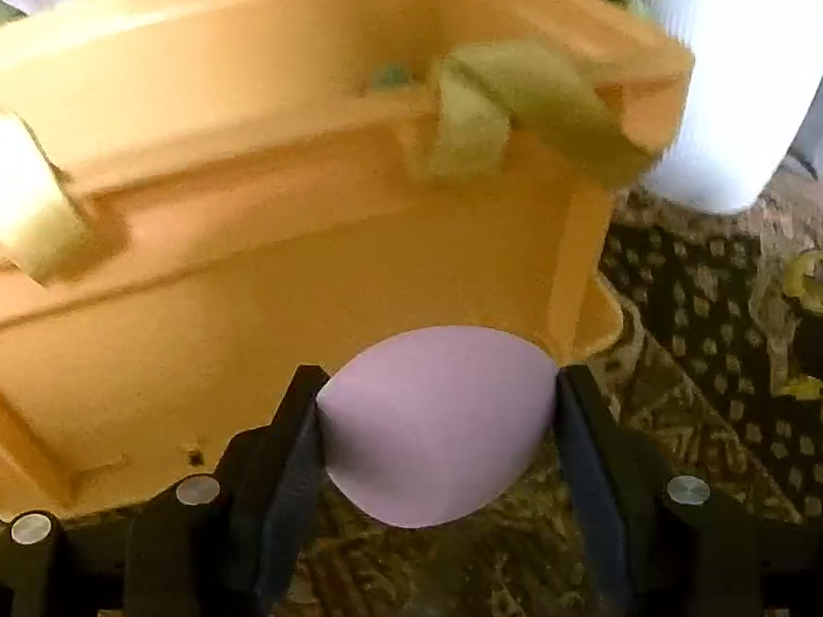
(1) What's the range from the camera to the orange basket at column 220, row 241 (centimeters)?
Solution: Close to 14.1 cm.
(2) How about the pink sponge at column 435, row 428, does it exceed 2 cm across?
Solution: yes
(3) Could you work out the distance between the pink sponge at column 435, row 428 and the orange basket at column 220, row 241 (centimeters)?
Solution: Roughly 7.7 cm.
